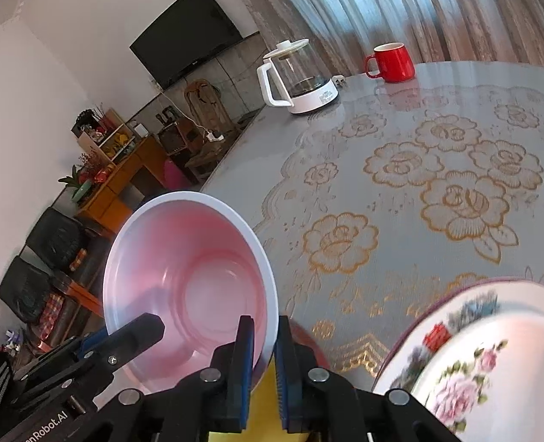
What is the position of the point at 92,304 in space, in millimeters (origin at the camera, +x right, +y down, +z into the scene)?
(-1671, 722, 1936)

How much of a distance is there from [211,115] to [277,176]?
2.055 meters

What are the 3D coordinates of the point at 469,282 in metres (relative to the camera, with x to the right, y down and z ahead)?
(0.178, 0.048, 0.182)

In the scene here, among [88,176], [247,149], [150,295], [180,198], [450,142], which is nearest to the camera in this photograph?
[180,198]

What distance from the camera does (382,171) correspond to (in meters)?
0.336

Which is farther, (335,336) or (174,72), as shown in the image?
(174,72)

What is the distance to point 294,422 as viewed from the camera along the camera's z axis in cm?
6.1

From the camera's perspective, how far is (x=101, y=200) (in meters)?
2.226

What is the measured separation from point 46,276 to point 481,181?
3028 millimetres

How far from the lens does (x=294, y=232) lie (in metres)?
0.337

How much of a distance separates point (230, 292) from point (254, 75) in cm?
212.2

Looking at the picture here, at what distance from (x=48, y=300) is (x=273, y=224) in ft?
8.974

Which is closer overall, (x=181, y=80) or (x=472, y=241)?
(x=472, y=241)

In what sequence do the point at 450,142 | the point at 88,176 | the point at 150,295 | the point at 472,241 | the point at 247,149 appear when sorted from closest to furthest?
the point at 150,295 → the point at 472,241 → the point at 450,142 → the point at 247,149 → the point at 88,176

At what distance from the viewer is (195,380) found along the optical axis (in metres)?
0.070

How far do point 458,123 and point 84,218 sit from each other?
9.552 ft

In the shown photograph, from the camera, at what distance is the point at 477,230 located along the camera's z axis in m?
0.209

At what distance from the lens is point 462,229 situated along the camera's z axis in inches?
8.61

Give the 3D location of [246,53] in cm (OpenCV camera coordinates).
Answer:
(-17.8, -131.7, 174.0)

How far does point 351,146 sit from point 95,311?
253.5cm

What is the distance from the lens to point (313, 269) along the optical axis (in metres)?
0.281

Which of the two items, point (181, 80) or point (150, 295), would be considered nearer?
point (150, 295)

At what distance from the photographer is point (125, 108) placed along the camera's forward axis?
8.273 ft
